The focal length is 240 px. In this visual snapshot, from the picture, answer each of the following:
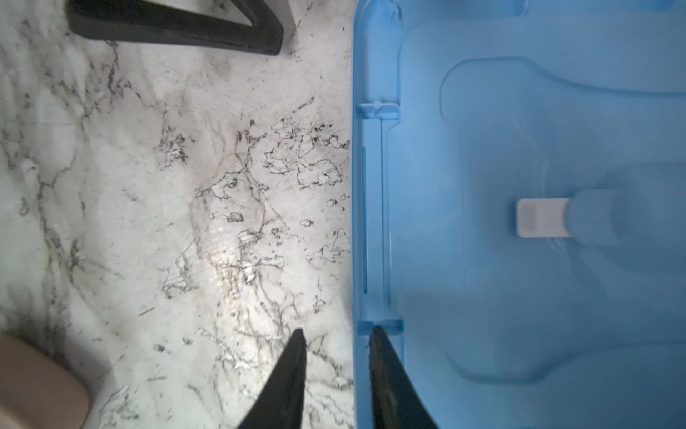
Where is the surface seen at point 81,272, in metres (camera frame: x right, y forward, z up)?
(-0.143, 0.136, -0.036)

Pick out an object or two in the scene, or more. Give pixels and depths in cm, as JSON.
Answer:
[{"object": "blue lid", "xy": [519, 111], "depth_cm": 12.4}]

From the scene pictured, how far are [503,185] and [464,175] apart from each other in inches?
0.79

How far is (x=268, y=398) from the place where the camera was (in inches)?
2.46

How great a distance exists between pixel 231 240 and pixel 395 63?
12.7cm

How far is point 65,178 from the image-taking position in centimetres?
13.8

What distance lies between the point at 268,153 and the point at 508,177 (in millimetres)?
128

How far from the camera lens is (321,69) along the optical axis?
13.5 cm

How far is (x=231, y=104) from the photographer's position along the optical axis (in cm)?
13.6

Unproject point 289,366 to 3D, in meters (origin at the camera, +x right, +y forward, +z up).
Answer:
(-0.013, 0.073, -0.045)

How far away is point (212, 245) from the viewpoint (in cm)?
13.4

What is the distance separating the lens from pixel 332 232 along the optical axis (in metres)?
0.133

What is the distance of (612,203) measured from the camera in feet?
0.388

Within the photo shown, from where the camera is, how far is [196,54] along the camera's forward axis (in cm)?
13.7

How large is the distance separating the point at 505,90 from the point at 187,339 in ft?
0.697
